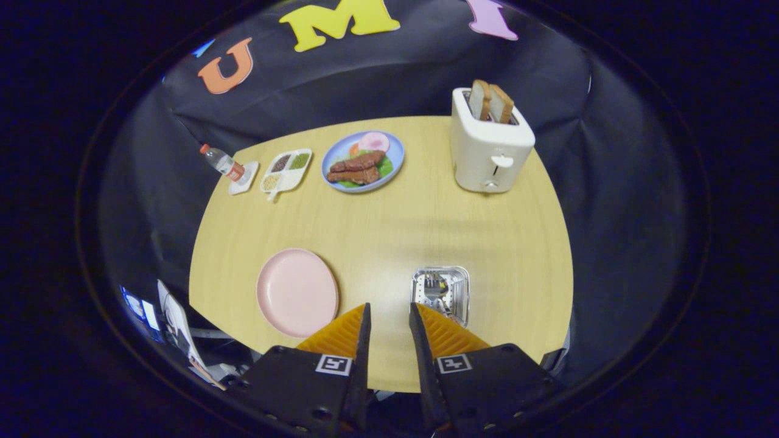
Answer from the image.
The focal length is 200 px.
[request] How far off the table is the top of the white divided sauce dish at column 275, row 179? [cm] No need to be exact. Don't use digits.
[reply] two centimetres
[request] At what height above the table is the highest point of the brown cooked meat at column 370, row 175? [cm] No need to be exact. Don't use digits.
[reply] four centimetres
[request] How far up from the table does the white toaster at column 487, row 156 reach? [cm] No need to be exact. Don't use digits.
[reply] eighteen centimetres
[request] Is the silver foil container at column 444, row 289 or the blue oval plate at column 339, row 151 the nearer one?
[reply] the silver foil container
